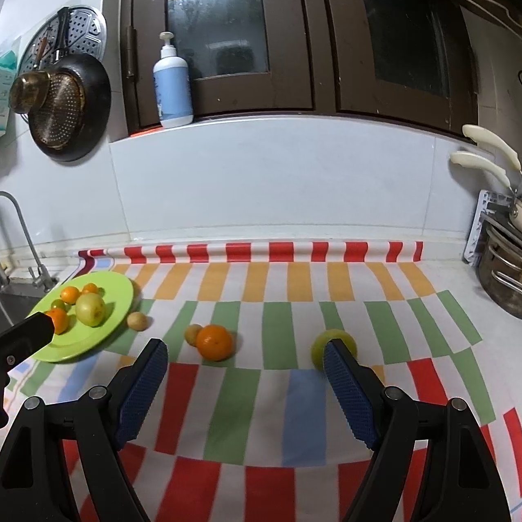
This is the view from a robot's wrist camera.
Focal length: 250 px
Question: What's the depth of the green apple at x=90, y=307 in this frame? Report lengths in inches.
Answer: About 12.0 in from the camera.

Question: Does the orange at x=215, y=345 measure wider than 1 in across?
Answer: yes

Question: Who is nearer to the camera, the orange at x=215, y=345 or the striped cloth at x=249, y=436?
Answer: The striped cloth sits closer.

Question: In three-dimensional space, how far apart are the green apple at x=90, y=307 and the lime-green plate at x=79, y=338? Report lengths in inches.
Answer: About 2.1 in apart.

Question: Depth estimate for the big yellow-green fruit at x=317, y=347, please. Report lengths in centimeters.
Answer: I'd estimate 23.7 cm.

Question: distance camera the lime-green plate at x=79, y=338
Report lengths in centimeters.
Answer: That's 30.2 cm.

